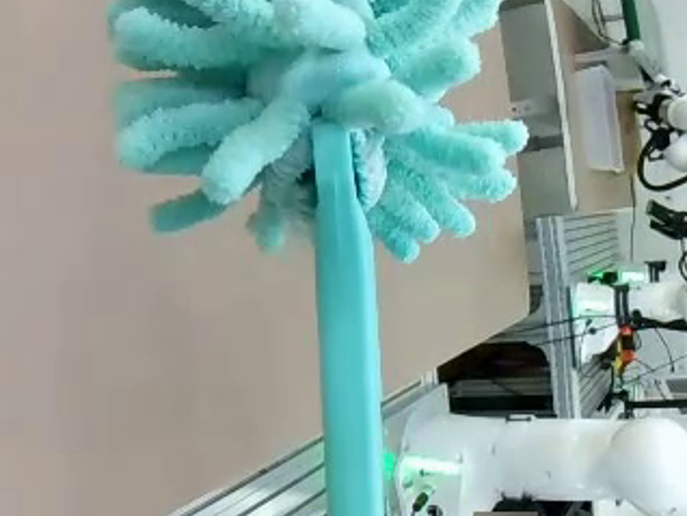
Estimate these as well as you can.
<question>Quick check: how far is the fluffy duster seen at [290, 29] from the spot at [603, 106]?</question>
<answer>216.7 centimeters</answer>
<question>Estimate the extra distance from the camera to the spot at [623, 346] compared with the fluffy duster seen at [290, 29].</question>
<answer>232.9 centimeters</answer>
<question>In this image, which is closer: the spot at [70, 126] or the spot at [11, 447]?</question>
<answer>the spot at [11, 447]</answer>
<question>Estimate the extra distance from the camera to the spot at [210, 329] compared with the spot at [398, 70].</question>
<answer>37.5 centimeters</answer>
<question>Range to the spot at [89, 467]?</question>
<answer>40.5 centimeters</answer>
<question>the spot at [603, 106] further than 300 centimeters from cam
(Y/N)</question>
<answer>N</answer>
